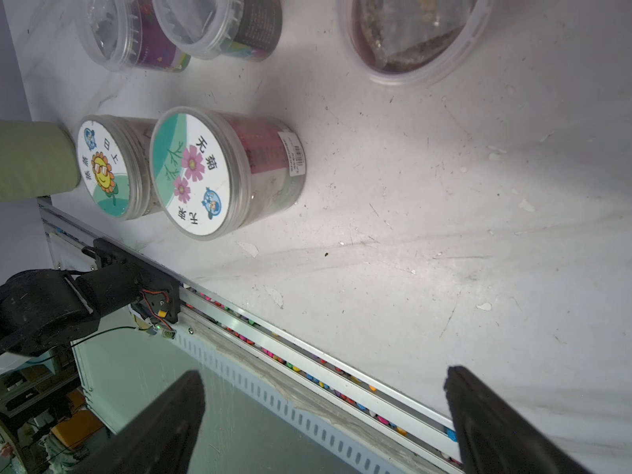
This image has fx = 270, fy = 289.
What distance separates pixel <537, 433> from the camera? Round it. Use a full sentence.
The camera is separated from pixel <537, 433> by 6cm.

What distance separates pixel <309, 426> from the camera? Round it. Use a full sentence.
The camera is separated from pixel <309, 426> by 33cm.

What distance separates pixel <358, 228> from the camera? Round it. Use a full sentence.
The camera is separated from pixel <358, 228> by 23cm.

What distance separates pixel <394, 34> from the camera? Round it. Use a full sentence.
The camera is separated from pixel <394, 34> by 12cm.

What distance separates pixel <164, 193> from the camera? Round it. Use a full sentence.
The camera is separated from pixel <164, 193> by 20cm.

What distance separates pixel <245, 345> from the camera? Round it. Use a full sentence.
The camera is separated from pixel <245, 345> by 35cm.

